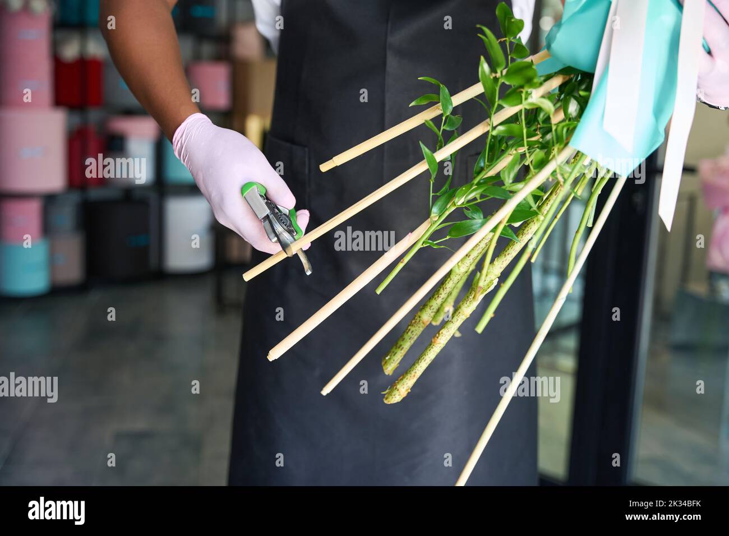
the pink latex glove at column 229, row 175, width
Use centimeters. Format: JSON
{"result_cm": 8.5}
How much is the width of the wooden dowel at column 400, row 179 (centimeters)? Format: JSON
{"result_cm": 1.0}
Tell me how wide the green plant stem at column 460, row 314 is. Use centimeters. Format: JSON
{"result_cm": 1.3}
